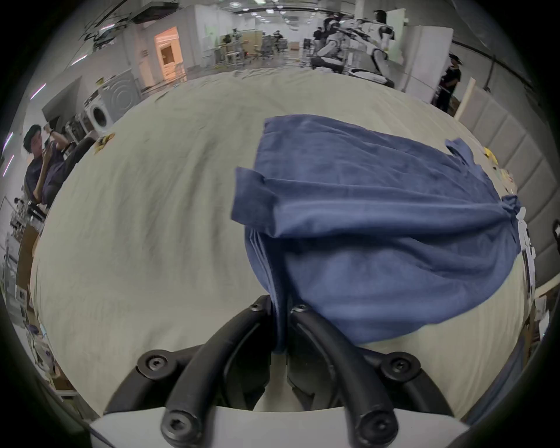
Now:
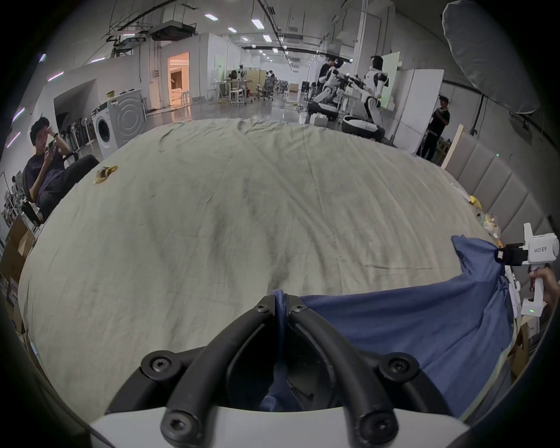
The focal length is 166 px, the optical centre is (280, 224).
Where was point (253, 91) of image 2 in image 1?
[251, 52]
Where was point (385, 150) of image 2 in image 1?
[394, 92]
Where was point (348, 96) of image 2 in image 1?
[353, 50]
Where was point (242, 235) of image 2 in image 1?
[236, 147]
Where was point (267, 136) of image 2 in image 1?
[265, 78]
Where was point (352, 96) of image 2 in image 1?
[357, 50]
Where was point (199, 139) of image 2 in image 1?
[195, 91]
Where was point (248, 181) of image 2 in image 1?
[245, 109]
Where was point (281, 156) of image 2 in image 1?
[280, 90]
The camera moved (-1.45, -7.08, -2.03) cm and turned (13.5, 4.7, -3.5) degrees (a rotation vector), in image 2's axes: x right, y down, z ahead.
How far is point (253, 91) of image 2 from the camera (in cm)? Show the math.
Same point in image 1: (251, 52)
Lens distortion: too large to triangulate
Estimated depth ≈ 456.2 cm
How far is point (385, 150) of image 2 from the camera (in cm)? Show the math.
Same point in image 1: (394, 92)
Lens distortion: too large to triangulate
Estimated depth ≈ 65.4 cm
